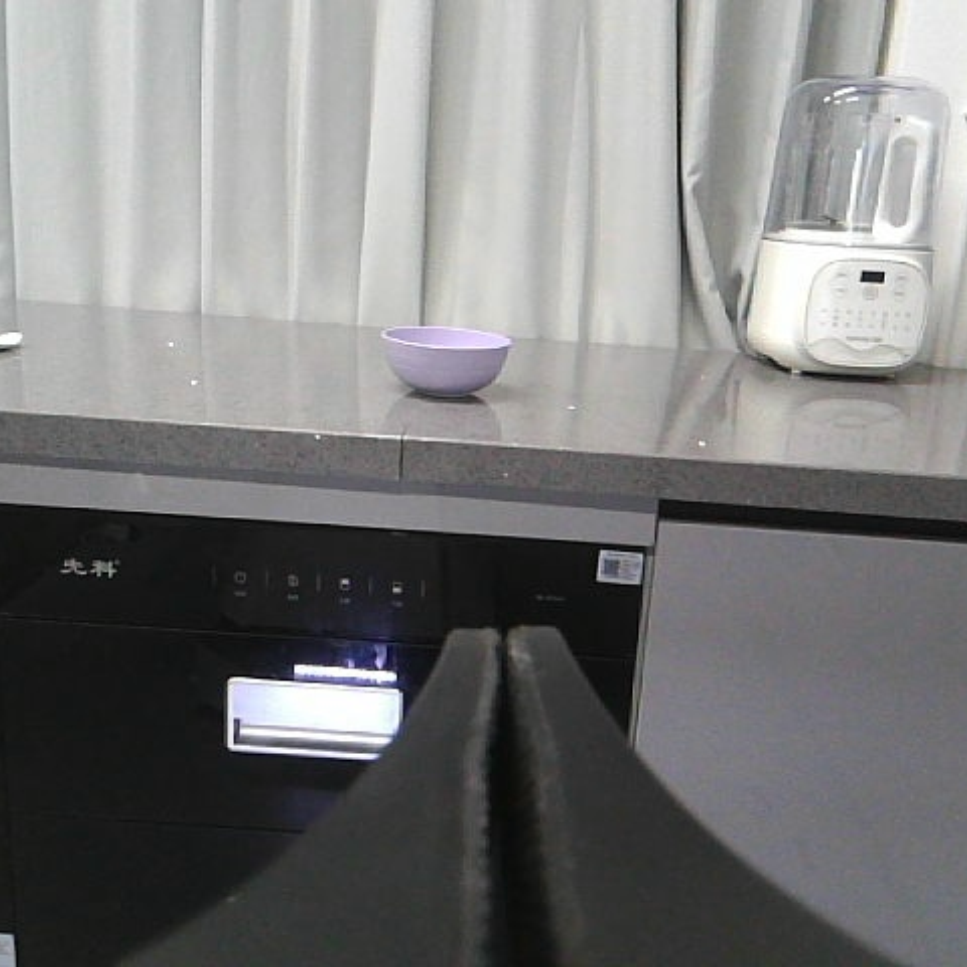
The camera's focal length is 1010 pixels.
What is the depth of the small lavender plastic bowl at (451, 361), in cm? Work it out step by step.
Actual span ≈ 11.7 cm
Edge pixels: (387, 361), (504, 361)
Span in the image = 504 - 387 = 117 px
Depth = focal length * actual span / span in the image = 1010 * 11.7 / 117 = 101.0 cm
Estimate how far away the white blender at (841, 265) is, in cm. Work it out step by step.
Actual span ≈ 36.7 cm
Edge pixels: (826, 372), (868, 78)
Span in the image = sqrt((868 - 826)^2 + (372 - 78)^2) = 297 px
Depth = focal length * actual span / span in the image = 1010 * 36.7 / 297 = 124.8 cm
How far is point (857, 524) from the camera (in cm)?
88.6
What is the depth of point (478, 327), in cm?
150.1
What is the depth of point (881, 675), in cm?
91.9
